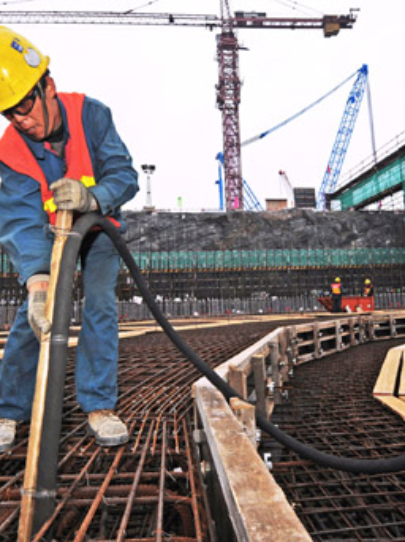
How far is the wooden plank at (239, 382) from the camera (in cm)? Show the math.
Endpoints: (241, 365), (242, 399)
Physical size ≈ 23.3 cm
Size in the image = √((242 − 241)² + (399 − 365)²) = 34 px
Focal length ≈ 390 px
Depth = focal length × physical size ÷ size in the image = 390 × 23.3 ÷ 34 = 267.3 cm
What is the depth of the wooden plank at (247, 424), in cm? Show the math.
Endpoints: (230, 399), (258, 442)
Physical size ≈ 23.9 cm
Size in the image = √((258 − 230)² + (442 − 399)²) = 51 px
Depth = focal length × physical size ÷ size in the image = 390 × 23.9 ÷ 51 = 182.8 cm
